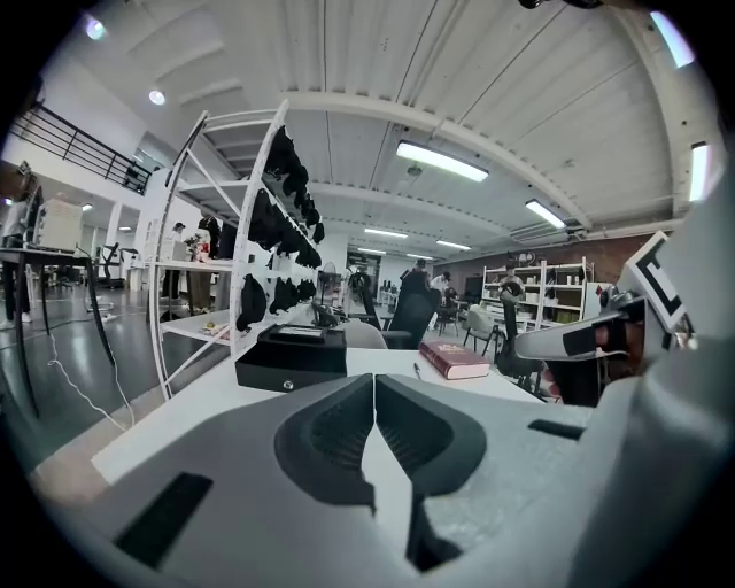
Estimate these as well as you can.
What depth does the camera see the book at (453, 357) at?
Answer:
Depth: 48.0 cm.
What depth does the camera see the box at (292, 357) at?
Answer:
Depth: 41.7 cm.
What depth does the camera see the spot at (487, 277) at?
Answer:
Depth: 420.9 cm.
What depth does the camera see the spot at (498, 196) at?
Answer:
Depth: 251.9 cm.
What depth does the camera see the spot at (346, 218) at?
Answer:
Depth: 465.5 cm.
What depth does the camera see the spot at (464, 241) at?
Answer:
Depth: 467.9 cm.
